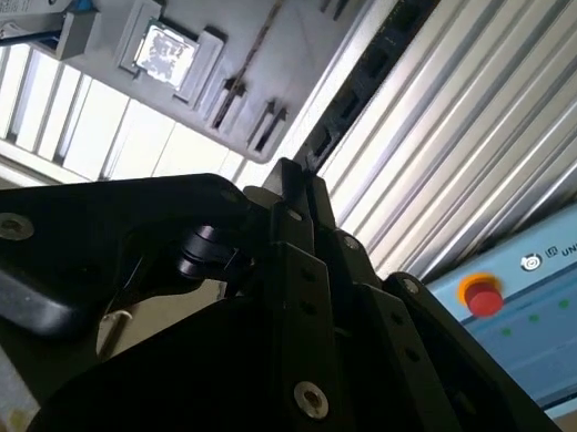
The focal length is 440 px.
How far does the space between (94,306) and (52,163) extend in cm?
34.5

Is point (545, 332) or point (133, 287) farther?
point (545, 332)

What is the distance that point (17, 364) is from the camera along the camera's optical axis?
0.202 ft

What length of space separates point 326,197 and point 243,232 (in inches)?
1.79

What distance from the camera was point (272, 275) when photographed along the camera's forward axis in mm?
88

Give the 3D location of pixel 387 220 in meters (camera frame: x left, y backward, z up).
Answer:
(-0.088, -0.390, -0.004)

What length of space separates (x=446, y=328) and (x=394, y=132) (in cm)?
26.9

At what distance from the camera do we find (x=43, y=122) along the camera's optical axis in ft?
1.14

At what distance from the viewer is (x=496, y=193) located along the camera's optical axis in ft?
1.23

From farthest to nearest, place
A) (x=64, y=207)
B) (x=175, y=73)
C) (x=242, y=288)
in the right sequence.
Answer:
(x=175, y=73), (x=242, y=288), (x=64, y=207)

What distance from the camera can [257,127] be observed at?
32.2 centimetres

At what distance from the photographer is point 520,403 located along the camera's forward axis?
3.37 inches

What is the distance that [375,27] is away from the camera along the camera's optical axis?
311 mm

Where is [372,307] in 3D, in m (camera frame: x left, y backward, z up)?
(-0.017, -0.091, -0.019)

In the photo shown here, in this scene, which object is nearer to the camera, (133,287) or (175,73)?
(133,287)

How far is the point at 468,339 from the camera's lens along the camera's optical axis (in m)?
0.10

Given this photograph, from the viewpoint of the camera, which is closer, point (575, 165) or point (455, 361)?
point (455, 361)

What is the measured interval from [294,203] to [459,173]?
0.28m

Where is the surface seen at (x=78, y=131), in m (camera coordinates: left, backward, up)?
(0.170, -0.349, 0.069)

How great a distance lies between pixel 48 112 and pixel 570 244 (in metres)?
0.44

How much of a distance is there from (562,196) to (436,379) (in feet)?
1.21

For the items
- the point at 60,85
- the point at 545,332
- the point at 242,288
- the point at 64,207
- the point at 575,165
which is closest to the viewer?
the point at 64,207

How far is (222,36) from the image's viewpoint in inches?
12.04
